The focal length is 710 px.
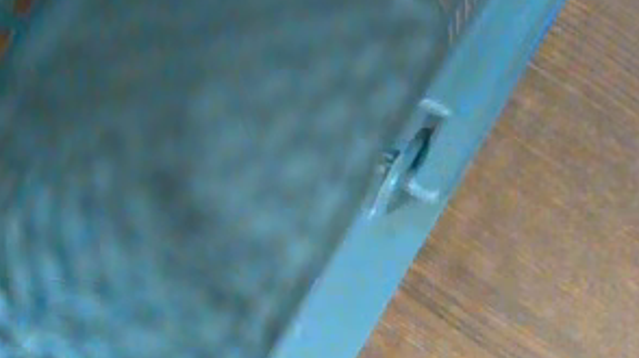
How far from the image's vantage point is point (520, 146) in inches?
17.11

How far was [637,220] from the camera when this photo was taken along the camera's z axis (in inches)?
16.47

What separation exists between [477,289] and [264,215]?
137 mm

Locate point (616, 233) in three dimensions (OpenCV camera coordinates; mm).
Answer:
(183, 33, 419)

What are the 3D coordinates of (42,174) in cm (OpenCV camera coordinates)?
(-16.3, -0.2, 43.5)

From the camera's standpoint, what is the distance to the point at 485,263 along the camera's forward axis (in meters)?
0.427

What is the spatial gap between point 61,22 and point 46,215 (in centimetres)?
11.7

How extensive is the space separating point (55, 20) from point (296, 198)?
184 millimetres

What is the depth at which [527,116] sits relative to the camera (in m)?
0.437

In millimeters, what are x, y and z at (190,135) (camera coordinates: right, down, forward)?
(-75, -26, 425)

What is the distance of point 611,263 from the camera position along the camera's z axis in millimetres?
417

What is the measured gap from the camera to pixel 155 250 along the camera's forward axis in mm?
421

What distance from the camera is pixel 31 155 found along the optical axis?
43.7 cm

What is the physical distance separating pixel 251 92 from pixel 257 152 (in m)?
0.037

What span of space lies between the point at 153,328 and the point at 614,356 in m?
0.273

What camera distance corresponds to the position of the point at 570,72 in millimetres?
437

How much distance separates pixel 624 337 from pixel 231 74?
284 mm

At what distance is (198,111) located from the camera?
16.77 inches

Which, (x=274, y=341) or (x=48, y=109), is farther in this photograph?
(x=48, y=109)
